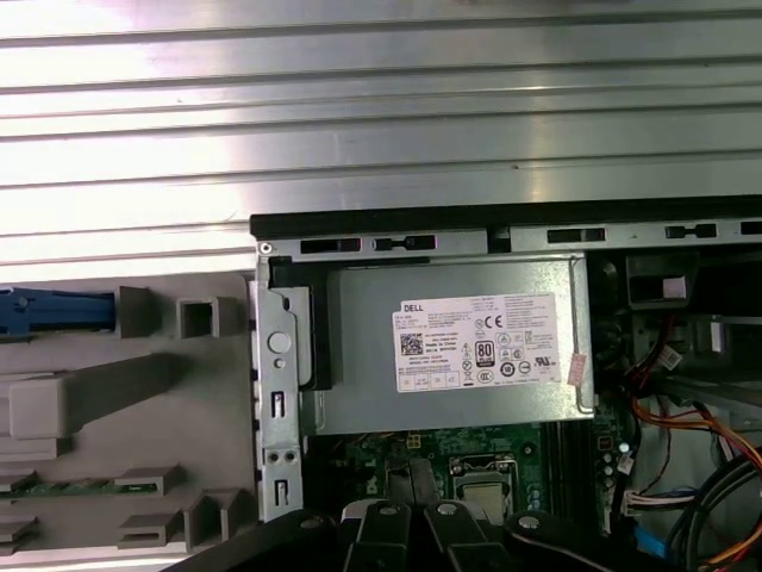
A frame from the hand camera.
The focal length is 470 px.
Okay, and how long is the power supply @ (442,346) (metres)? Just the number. 0.120
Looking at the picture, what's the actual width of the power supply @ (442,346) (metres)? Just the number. 0.079
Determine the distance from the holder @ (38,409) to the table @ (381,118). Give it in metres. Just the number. 0.303
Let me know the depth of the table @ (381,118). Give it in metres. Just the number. 0.384
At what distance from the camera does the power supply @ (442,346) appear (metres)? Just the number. 0.219
